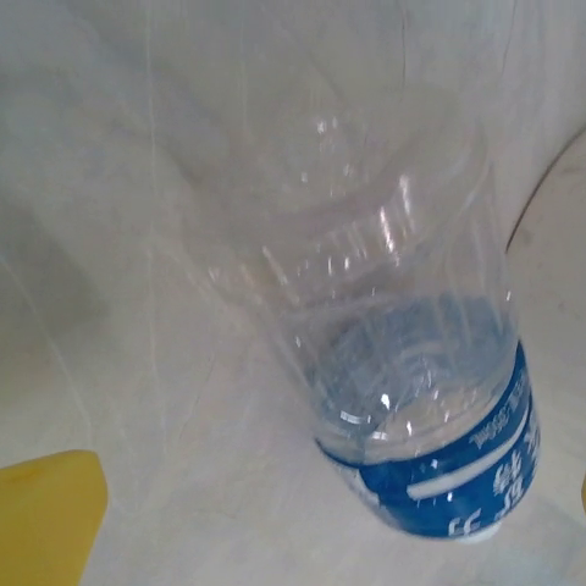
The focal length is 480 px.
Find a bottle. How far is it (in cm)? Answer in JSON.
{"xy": [432, 465], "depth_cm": 11.7}
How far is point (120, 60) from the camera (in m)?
0.10
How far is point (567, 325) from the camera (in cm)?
18.1
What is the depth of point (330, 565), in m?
0.20
